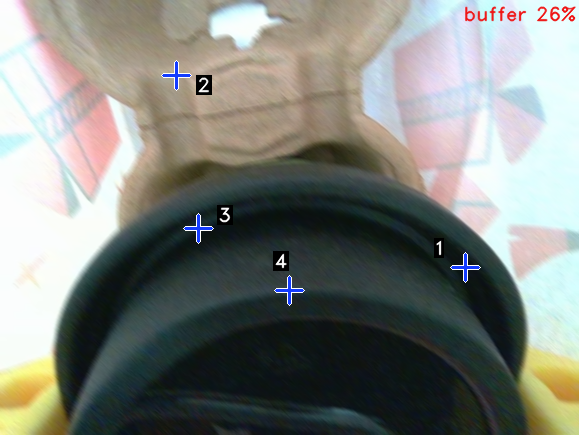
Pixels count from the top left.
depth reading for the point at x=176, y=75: 11cm
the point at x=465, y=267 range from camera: 6cm
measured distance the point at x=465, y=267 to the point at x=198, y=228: 5cm
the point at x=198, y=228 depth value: 6cm
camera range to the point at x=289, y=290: 5cm
